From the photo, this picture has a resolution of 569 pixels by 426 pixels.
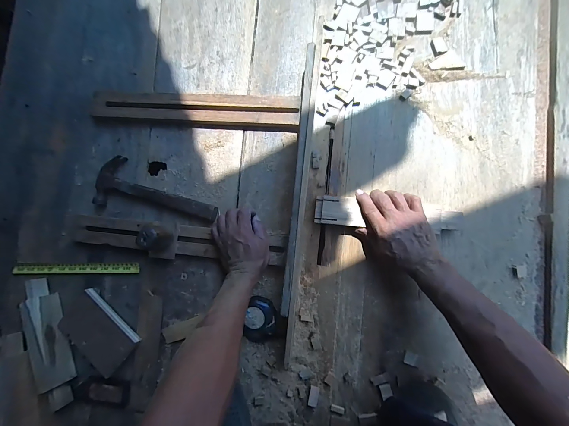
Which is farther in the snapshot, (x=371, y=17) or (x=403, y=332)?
(x=371, y=17)

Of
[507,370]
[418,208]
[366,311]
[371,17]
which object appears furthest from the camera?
[371,17]

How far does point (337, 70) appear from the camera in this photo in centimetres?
51.7

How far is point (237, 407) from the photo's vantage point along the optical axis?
462 millimetres

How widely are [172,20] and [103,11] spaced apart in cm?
17.7

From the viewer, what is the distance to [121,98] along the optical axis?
1.852 feet

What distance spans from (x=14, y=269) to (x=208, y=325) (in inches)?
21.58

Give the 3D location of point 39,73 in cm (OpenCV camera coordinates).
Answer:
(-56.5, -32.3, 59.3)

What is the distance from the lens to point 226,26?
1.853ft

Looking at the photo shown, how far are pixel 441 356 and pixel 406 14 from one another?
652 millimetres

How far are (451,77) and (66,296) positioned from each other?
90.6cm

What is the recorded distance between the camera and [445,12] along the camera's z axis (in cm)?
50.7

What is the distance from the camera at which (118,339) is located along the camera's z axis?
50.9cm

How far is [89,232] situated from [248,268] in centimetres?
36.4

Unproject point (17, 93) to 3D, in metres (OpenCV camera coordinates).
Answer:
(-0.632, -0.283, 0.609)

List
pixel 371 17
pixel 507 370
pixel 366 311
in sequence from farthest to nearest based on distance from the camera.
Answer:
pixel 371 17, pixel 366 311, pixel 507 370

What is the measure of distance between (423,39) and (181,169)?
55.2cm

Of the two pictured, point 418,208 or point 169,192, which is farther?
point 169,192

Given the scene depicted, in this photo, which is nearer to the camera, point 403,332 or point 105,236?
point 403,332

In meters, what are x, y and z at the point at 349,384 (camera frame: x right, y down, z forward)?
(0.118, 0.310, 0.466)

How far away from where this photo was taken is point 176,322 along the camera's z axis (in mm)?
522

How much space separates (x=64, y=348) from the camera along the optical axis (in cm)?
52.0

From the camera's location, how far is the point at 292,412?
1.559 ft
